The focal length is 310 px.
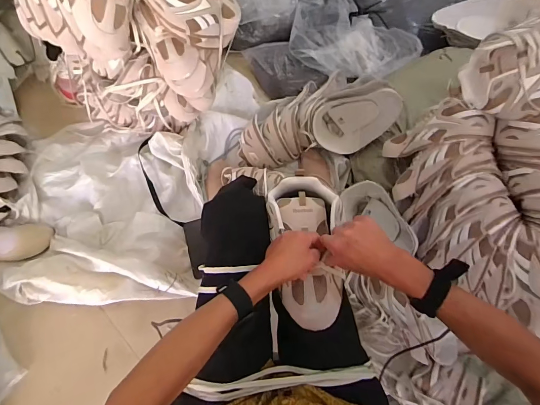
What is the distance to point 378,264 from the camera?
0.41 m

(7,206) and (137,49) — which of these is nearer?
(137,49)

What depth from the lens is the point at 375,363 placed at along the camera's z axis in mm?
777

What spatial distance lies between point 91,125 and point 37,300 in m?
0.55

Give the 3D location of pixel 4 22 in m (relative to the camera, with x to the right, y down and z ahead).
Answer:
(-0.972, -0.659, 1.137)

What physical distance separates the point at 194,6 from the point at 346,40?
1.767 ft

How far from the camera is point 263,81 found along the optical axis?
3.427 feet

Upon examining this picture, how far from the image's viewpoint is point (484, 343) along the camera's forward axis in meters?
0.36

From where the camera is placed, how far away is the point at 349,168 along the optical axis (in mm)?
913

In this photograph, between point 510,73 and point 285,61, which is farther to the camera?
point 285,61

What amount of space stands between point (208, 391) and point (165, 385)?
0.16 m

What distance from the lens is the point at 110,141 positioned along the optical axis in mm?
949

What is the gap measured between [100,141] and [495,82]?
998 millimetres

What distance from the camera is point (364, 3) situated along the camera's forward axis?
3.468 feet

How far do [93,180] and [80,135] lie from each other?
0.22m

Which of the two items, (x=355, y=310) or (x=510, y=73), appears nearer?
(x=510, y=73)

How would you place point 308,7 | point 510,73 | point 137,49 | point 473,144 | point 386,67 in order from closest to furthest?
point 510,73 < point 473,144 < point 137,49 < point 386,67 < point 308,7

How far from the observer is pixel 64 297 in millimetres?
773

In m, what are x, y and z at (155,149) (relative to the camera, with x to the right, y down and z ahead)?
(-0.334, -0.156, 0.906)

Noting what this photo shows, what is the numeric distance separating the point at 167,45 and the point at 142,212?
17.02 inches

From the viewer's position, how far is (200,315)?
0.35 meters

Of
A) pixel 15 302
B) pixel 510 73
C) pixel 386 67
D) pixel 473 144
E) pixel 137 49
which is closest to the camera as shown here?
pixel 510 73

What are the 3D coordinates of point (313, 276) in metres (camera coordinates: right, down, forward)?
(0.067, 0.115, 0.487)
